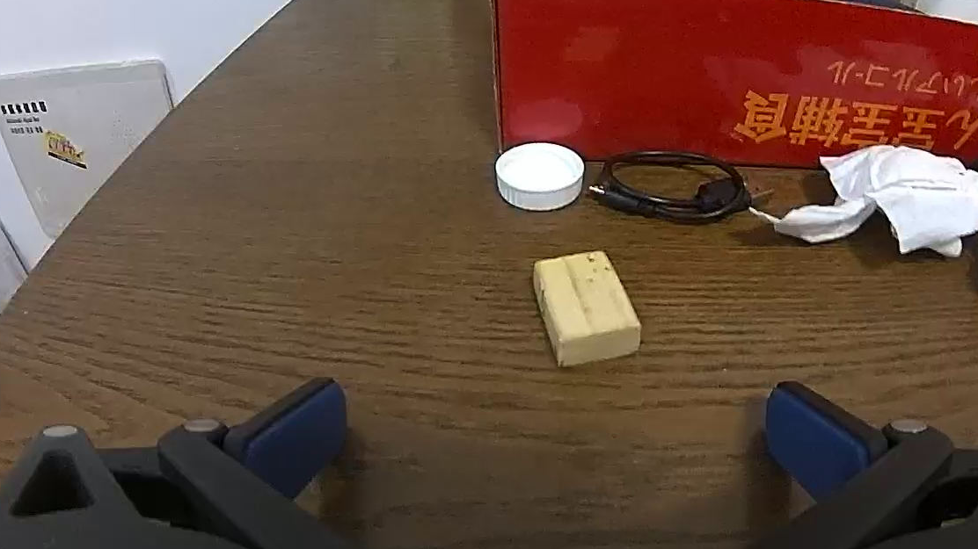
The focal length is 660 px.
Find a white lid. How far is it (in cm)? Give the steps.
Location: (540, 176)
Edges: (495, 177), (584, 177)
Span in pixels = 584 - 495 = 89 px
Real span ≈ 3.0 cm
Depth = focal length × real span / span in pixels = 660 × 3.0 / 89 = 22.2 cm
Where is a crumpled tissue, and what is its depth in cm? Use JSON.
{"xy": [908, 193], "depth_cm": 19.2}
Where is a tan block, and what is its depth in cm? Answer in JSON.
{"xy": [587, 309], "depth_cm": 17.0}
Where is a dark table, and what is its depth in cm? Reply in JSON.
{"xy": [301, 202], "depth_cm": 22.8}
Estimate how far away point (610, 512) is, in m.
0.137
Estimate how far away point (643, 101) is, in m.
0.228
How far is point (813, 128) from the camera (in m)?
0.232
